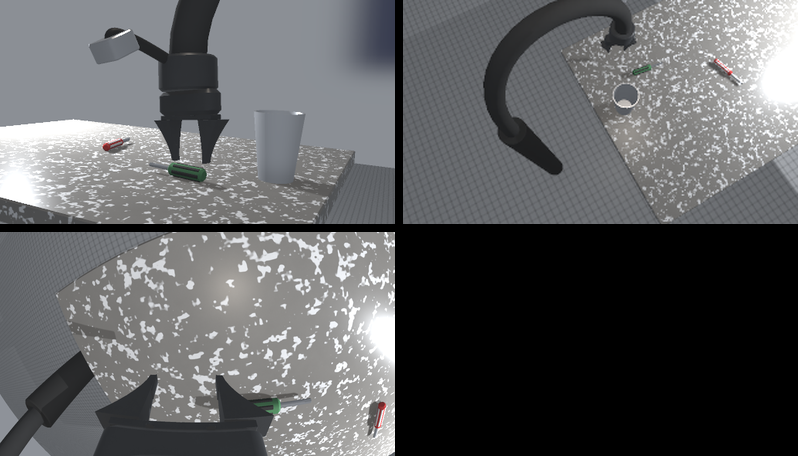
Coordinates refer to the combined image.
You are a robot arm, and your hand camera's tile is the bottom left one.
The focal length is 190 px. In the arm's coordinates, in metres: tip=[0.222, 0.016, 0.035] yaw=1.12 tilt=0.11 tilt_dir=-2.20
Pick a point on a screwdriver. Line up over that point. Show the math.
Screwdriver: at (275, 404)
Where the gripper would land: (194, 351)
Error right in the image ≈ 0.097 m
Error up in the image ≈ -0.055 m
Image right, in the arm's axes = (cos(yaw), sin(yaw)) = (cos(1.12), sin(1.12)) = (0.436, 0.900)
Image up, in the arm's axes = (-sin(yaw), cos(yaw)) = (-0.900, 0.436)
Move = error right × image right + error up × image up = 0.097 × (0.436, 0.900) + (-0.055) × (-0.900, 0.436) = (0.092, 0.063) m
Target = tip + move = (0.222, 0.016) + (0.092, 0.063) = (0.314, 0.079) m
Length of the move = √(0.092² + 0.063²) = 0.112 m
Already lined up (within 0.02 m)? 0.112 ≥ 0.02, so no
